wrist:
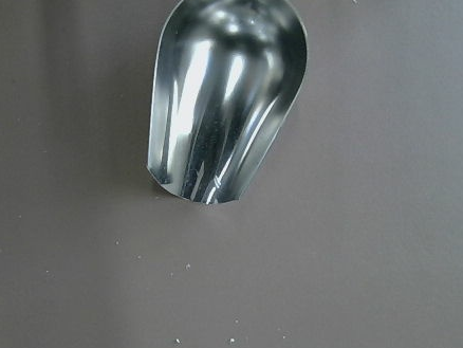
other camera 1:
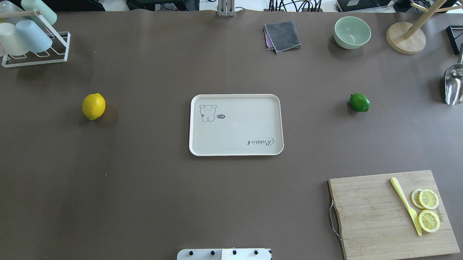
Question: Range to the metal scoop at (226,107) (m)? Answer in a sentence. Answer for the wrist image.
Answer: It's about 0.335 m away.

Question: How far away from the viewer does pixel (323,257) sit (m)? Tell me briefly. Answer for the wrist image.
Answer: 0.359 m, roughly.

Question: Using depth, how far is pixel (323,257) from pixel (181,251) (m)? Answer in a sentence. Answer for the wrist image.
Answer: That's roughly 0.104 m.

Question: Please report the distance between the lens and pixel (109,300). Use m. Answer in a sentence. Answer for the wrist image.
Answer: That's 0.342 m.

